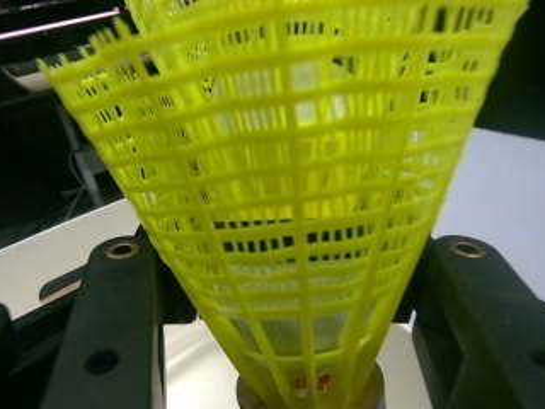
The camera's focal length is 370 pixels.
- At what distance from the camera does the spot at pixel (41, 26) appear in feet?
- 4.3 feet.
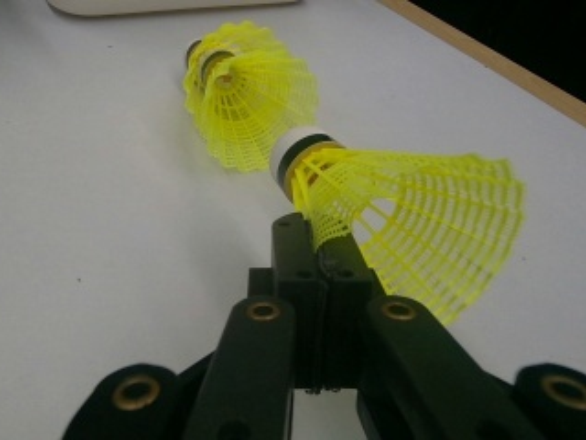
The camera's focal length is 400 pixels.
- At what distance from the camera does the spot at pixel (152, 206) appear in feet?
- 0.6 feet.
